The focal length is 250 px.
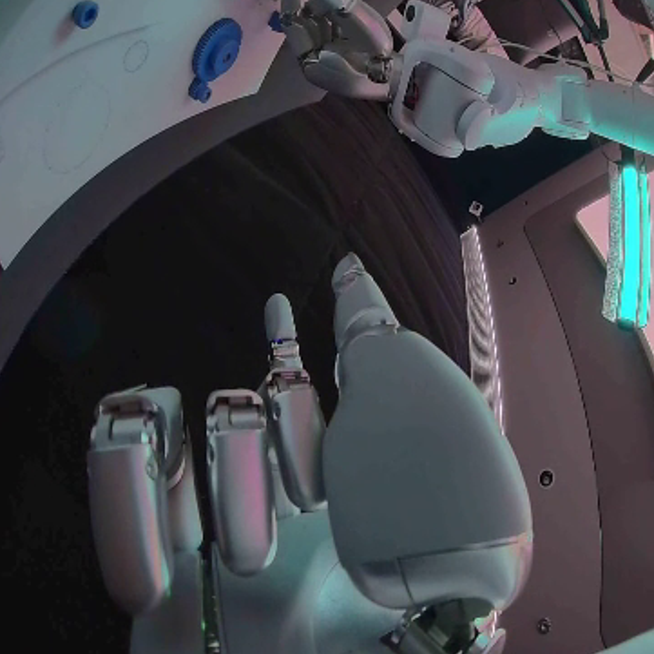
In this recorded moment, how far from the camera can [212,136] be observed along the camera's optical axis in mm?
340

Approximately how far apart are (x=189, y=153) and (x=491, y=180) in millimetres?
3228

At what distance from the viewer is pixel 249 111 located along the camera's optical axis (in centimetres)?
38.0

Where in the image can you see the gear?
(211, 58)

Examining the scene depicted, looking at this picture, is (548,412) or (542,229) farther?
(542,229)

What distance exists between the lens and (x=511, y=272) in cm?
182.4

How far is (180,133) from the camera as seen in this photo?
260 mm

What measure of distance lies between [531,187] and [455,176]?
94.9cm

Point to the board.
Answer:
(71,134)

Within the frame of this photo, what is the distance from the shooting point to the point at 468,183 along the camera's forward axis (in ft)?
8.283

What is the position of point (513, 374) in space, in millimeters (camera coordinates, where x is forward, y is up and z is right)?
(1324, -215, 1240)

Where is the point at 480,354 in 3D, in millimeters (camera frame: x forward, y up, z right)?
(1627, -137, 1166)

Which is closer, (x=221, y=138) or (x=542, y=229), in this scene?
(x=221, y=138)

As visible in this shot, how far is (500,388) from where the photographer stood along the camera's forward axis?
135.0cm

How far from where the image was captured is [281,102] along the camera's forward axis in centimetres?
46.6

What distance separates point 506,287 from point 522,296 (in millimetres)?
212

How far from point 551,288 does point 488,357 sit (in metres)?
0.686

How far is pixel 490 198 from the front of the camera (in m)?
2.500
